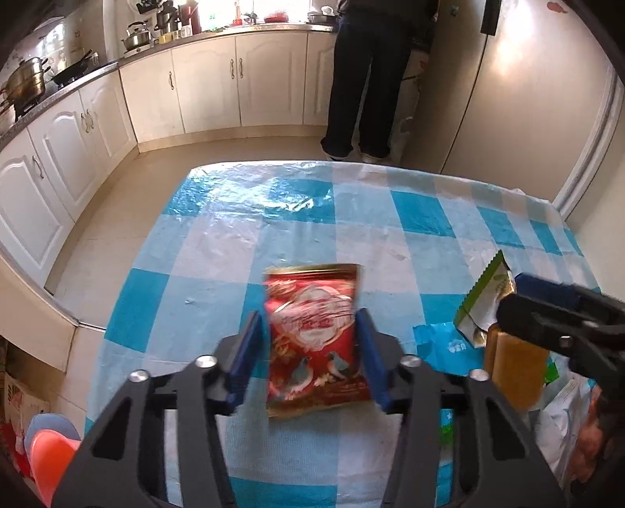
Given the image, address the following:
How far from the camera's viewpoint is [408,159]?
1153 millimetres

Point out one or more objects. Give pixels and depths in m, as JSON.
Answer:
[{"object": "checked bench", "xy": [242, 250], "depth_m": 0.160}, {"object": "red snack packet", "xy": [314, 339], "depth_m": 0.108}]

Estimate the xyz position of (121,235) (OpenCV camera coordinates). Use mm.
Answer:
(-912, -94, 897)

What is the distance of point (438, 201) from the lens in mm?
215

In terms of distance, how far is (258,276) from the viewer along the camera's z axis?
0.149 m

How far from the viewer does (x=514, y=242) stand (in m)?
0.190

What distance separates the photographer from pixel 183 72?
985 millimetres

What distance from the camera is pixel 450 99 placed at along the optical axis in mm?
686

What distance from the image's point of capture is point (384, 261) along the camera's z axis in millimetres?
163

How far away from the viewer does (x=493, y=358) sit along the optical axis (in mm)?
83

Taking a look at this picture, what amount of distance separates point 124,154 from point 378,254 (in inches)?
71.37

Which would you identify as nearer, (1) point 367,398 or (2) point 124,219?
(1) point 367,398

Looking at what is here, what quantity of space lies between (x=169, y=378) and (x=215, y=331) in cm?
5.7

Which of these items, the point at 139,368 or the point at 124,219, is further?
the point at 124,219

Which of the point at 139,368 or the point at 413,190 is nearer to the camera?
the point at 139,368

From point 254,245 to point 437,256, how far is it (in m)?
0.140

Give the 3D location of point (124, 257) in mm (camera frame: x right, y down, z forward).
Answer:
(-820, 11, 826)

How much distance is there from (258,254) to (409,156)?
125.0 centimetres
